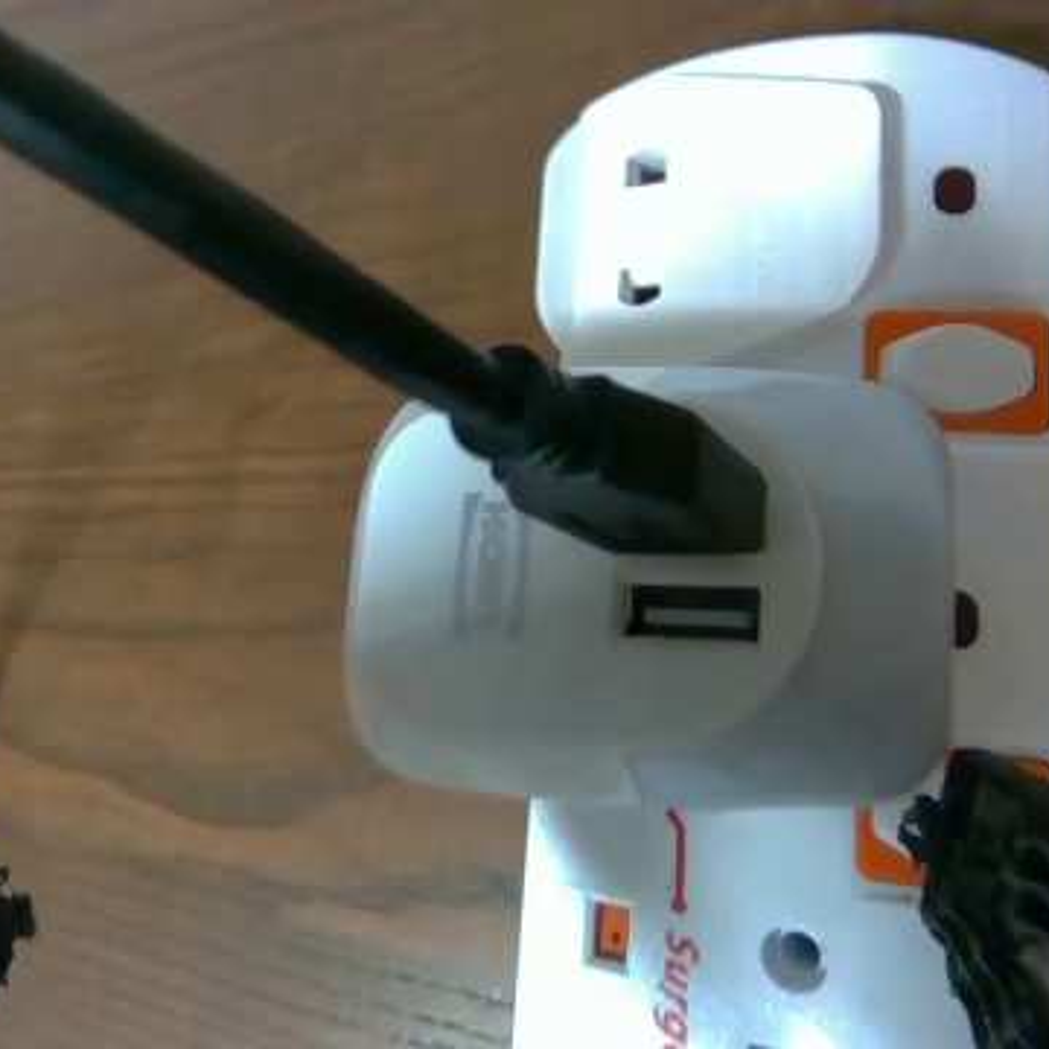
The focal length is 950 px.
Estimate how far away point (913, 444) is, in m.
0.095
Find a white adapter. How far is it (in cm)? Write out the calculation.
Location: (700, 683)
Edges: (351, 587), (951, 587)
Size in the image = 951 - 351 = 600 px
True size: about 6.5 cm
Depth = focal length * true size / size in the image = 950 * 6.5 / 600 = 10.3 cm
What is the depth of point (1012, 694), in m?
0.112
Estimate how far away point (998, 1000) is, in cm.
8.4
